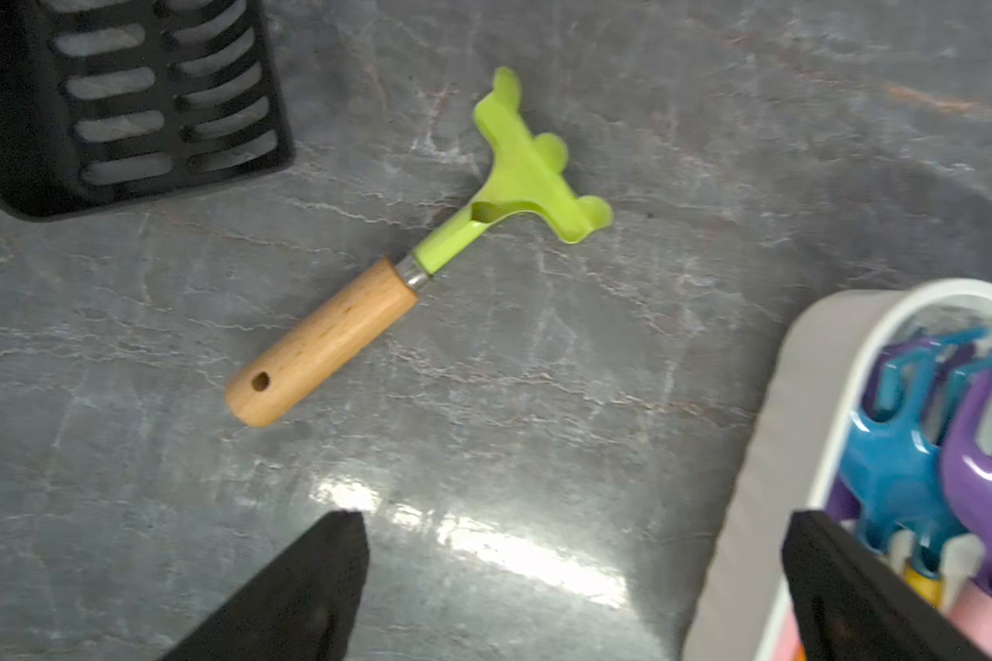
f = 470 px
[request] If you stood facing the lens, would the wooden handle near (362,311) be on your right compared to the black slotted scoop near (105,77)?
[reply] no
[request] Counting sideways only, which of the black slotted scoop near (105,77) or the wooden handle near (362,311) sits farther from the right side of the frame?
[reply] the black slotted scoop
